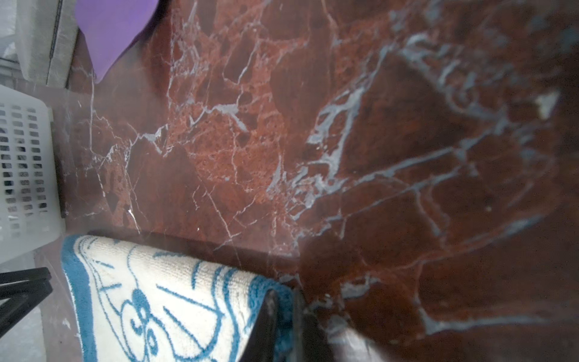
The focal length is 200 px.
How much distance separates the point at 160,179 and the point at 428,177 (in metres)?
0.176

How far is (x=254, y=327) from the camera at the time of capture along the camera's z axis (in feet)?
0.231

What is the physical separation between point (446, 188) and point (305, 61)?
7.5 cm

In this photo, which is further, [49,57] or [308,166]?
[49,57]

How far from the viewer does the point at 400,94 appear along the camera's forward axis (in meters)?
0.075

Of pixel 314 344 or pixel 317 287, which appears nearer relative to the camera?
pixel 314 344

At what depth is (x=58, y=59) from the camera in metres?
0.237

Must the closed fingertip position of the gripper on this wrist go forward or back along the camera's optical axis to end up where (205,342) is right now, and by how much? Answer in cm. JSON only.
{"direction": "forward", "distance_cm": 3.9}

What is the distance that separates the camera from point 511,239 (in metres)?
0.063

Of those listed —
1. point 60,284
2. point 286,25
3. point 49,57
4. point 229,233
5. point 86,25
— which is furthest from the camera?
point 60,284

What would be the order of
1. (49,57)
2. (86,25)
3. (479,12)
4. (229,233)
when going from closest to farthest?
(479,12) → (229,233) → (86,25) → (49,57)

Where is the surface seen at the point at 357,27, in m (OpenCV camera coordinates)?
(0.030, -0.058, 0.081)

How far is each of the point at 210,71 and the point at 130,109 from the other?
0.106 metres

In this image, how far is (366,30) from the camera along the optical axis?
0.079 metres

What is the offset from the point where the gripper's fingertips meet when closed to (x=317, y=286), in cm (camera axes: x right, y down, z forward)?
(1.8, -0.4, 0.4)

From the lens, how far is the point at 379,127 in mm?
80

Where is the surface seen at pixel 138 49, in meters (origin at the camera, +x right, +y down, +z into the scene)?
(-0.118, -0.102, 0.167)

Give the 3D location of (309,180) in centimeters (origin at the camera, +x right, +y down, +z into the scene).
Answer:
(1.3, -0.1, 9.6)

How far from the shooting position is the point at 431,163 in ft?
0.235

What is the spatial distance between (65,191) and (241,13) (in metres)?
0.363

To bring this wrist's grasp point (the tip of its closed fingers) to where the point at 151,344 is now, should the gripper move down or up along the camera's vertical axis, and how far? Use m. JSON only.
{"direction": "down", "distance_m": 0.078}

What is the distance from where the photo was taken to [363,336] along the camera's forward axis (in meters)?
0.088

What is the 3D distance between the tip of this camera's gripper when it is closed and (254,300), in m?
0.020

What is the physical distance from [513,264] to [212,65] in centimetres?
15.8

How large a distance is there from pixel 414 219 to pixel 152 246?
196 mm

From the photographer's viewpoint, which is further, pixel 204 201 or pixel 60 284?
pixel 60 284

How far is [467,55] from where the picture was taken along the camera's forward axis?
2.56 inches
